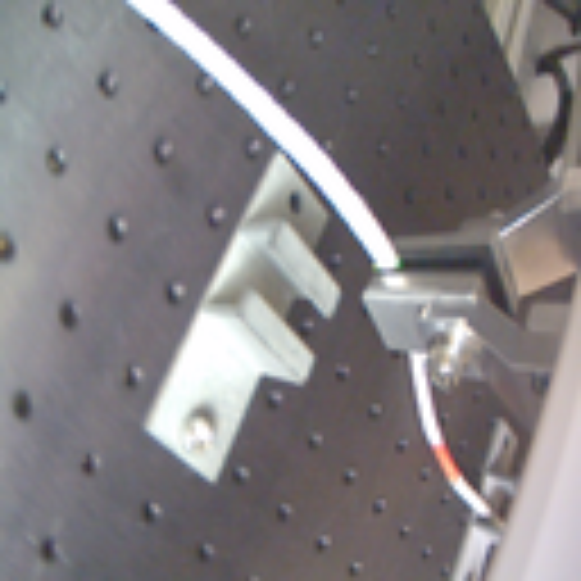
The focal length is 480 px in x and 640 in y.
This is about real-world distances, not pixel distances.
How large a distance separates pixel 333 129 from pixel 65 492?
14.5 centimetres

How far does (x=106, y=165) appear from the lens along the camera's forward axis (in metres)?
0.140

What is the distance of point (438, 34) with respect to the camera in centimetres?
24.1

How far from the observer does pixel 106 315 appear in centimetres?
14.0

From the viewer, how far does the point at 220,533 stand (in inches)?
6.43

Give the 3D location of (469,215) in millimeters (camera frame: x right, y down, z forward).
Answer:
(104, -32, 256)

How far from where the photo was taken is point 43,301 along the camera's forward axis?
0.128m

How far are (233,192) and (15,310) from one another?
80mm

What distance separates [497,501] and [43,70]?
0.293 meters

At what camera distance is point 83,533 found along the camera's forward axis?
134 mm

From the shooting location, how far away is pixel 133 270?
0.476ft

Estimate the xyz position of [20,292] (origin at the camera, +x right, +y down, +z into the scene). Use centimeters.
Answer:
(-7.7, 0.1, 12.4)

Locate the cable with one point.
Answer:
[297, 152]

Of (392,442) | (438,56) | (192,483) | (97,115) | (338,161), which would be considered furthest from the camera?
(438,56)

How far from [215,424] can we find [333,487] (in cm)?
6.4

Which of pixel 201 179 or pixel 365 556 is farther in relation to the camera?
pixel 365 556

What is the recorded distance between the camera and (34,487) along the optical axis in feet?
0.412

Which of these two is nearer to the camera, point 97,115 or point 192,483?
point 97,115
